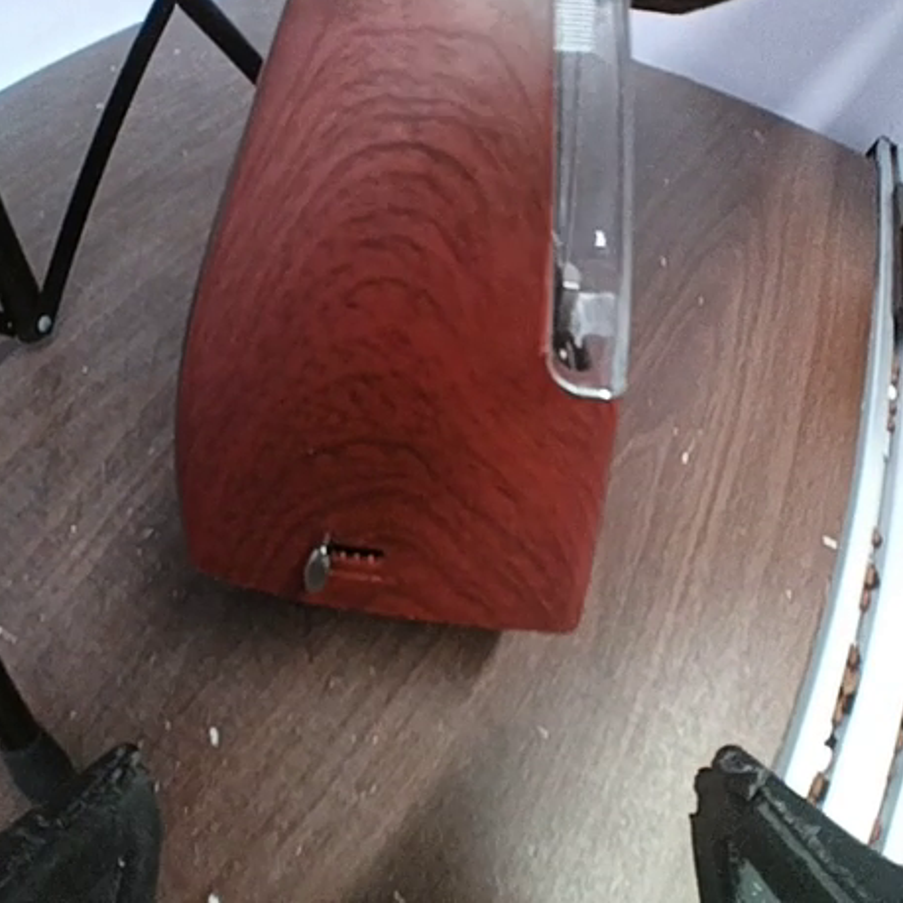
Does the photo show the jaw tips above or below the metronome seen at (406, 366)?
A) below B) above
A) below
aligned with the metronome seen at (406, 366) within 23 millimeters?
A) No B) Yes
A) No
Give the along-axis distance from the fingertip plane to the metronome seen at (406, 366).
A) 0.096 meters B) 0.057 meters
B) 0.057 meters
